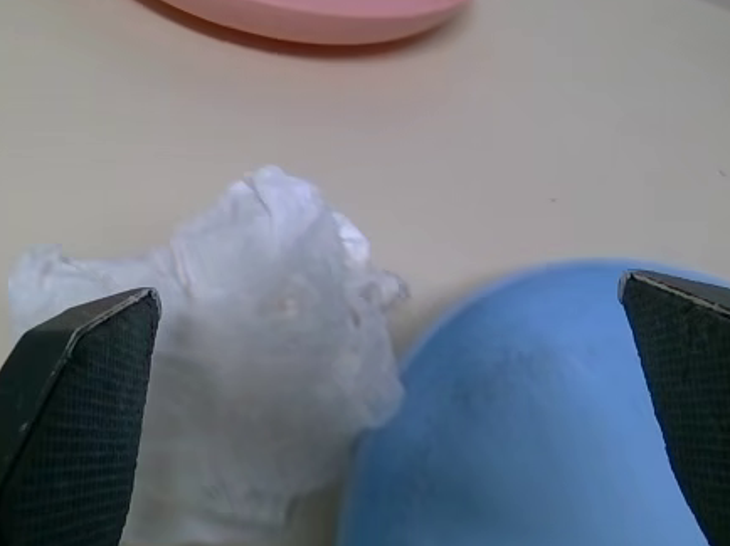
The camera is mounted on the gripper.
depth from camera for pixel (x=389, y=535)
13.1cm.
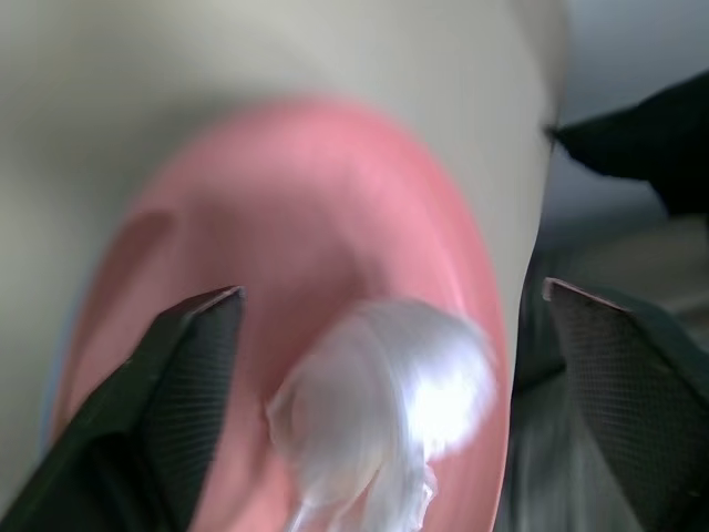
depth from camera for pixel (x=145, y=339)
6.9cm.
